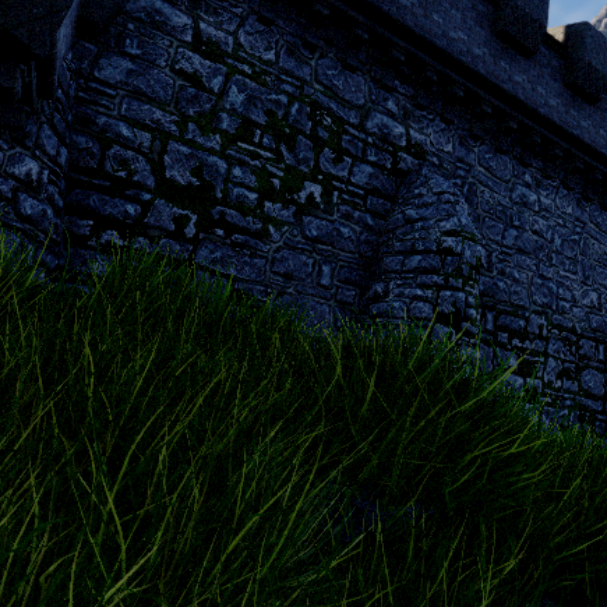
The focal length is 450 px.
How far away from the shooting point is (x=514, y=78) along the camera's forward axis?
11.2 meters

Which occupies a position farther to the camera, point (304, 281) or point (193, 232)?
point (304, 281)

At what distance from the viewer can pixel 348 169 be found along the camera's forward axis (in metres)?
9.14

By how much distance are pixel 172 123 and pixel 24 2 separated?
12.1 feet

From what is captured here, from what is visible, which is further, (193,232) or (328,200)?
(328,200)

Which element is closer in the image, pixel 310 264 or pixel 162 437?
pixel 162 437

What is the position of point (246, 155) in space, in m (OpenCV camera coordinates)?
(-1.05, -2.72, 8.01)

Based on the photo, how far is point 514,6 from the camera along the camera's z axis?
10.5 metres

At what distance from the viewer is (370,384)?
2864mm

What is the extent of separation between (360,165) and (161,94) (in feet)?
13.7

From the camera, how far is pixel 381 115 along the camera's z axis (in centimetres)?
963

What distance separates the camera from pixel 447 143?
34.9 ft

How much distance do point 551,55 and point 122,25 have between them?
11297 mm

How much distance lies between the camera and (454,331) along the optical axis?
8.41 meters

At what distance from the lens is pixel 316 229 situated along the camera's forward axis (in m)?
8.71

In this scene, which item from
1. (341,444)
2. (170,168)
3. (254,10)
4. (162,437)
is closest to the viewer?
(162,437)

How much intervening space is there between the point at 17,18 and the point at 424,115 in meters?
8.69

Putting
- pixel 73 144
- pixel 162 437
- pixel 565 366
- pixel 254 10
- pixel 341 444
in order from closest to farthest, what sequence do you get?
pixel 162 437 → pixel 341 444 → pixel 73 144 → pixel 254 10 → pixel 565 366

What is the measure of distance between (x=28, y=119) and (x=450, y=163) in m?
8.81

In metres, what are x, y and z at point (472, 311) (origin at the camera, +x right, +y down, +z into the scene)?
(3.24, 0.14, 8.68)

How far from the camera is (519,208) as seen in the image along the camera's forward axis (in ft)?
39.1

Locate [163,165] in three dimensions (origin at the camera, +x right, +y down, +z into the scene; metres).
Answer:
(-2.33, -2.31, 7.27)

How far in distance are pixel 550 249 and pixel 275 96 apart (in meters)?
8.86
